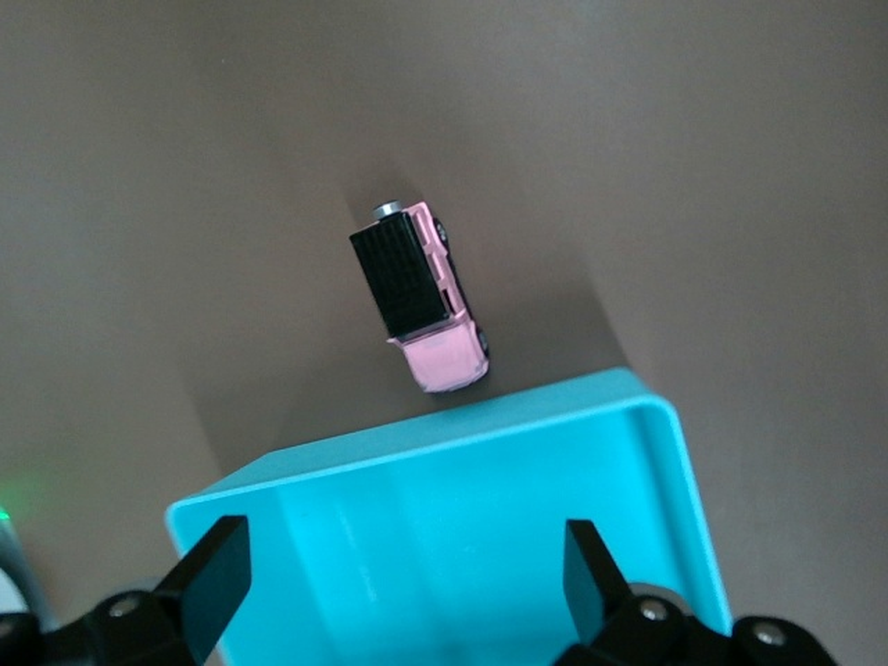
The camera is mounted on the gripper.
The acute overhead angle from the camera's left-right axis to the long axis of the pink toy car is 68°.
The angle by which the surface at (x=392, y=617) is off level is 1°.
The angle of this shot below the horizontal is 73°.
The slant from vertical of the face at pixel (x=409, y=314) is 85°.
